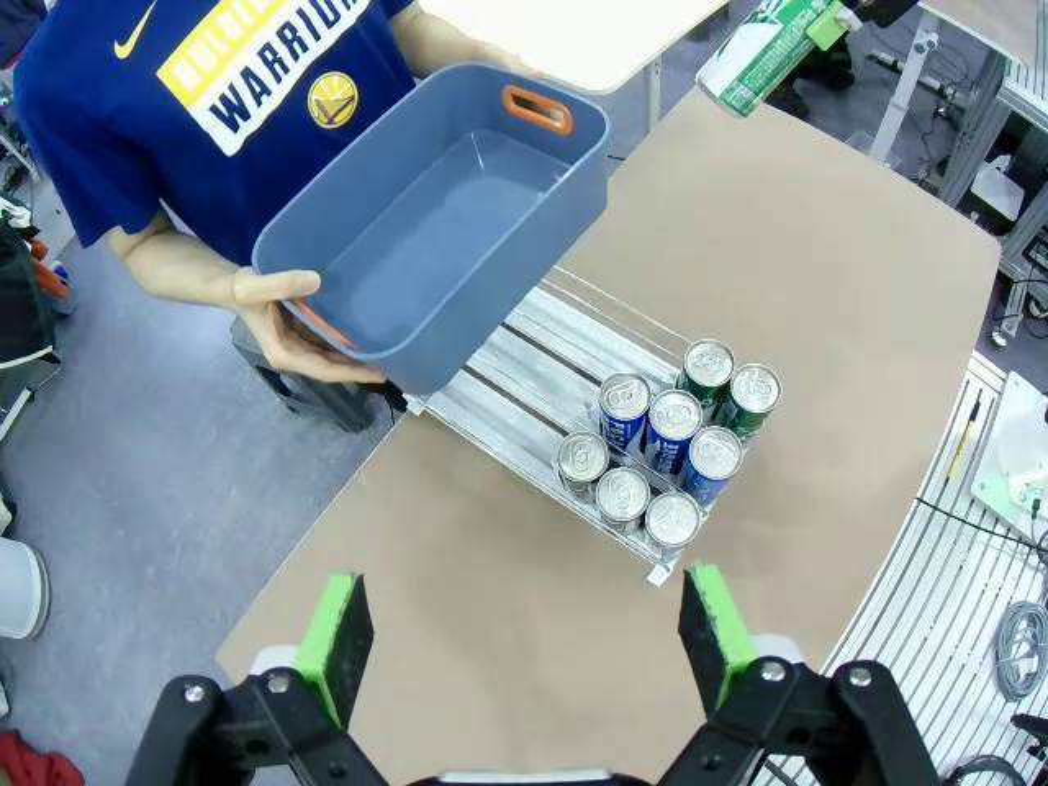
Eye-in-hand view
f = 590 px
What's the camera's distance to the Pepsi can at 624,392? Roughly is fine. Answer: Somewhere near 0.57 meters.
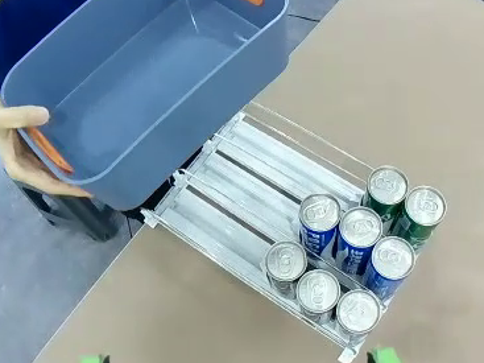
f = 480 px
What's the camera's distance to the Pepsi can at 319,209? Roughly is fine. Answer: Somewhere near 0.57 meters.
